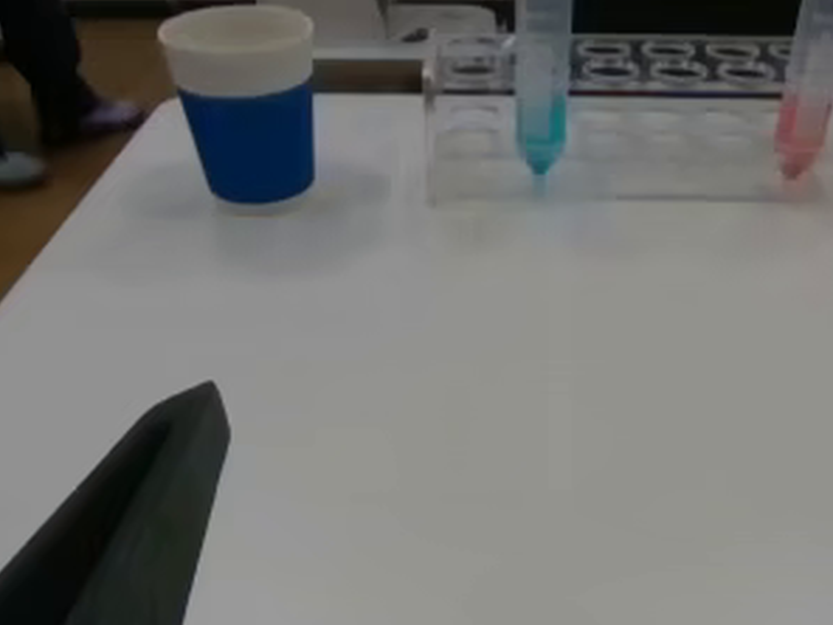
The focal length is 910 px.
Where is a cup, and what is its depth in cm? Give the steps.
Position in the image: (249, 161)
Edges: (234, 6), (238, 203)
Apparent size = sqrt((238 - 234)^2 + (203 - 6)^2) = 197 px
Physical size: about 10.5 cm
Distance = focal length * physical size / apparent size = 910 * 10.5 / 197 = 48.5 cm
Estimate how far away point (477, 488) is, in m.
0.337
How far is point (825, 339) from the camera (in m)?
0.416
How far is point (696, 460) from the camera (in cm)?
35.0
